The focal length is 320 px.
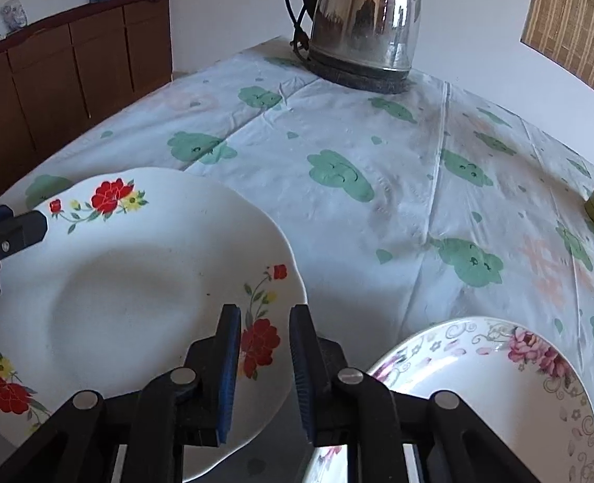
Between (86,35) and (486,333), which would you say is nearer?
(486,333)

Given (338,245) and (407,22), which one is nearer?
(338,245)

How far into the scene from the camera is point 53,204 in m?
0.15

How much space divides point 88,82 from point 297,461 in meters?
2.02

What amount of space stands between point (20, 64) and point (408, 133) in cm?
173.9

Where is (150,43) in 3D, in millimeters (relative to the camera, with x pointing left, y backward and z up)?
(944, -1676, 1326)

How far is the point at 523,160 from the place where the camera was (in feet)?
1.14

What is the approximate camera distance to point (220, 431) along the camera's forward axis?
2.47 inches

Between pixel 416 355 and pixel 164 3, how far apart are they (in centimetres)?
236.5

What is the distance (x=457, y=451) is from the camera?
5.1 cm

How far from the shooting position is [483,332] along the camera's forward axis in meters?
0.14

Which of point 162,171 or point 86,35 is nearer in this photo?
point 162,171

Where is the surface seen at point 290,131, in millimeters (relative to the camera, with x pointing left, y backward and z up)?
(4, -287, 103)

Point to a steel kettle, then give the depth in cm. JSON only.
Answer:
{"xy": [364, 8], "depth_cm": 33.2}

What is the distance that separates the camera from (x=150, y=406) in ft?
0.20

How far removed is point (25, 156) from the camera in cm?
121.8

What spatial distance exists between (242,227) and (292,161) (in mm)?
105

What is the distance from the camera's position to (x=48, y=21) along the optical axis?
3.384 ft
